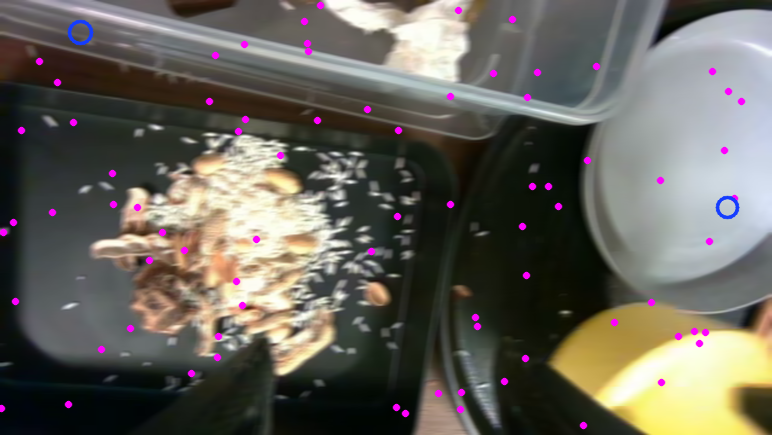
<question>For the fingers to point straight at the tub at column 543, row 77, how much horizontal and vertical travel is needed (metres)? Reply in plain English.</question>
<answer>Move 0.082m right and 0.048m up.</answer>
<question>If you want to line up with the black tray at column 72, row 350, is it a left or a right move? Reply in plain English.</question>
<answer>Left, I think.</answer>
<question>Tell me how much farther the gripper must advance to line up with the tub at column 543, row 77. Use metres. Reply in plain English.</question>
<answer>Something like 0.144m.</answer>
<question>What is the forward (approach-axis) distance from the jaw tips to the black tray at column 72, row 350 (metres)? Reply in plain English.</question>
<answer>0.105m along the approach axis.</answer>
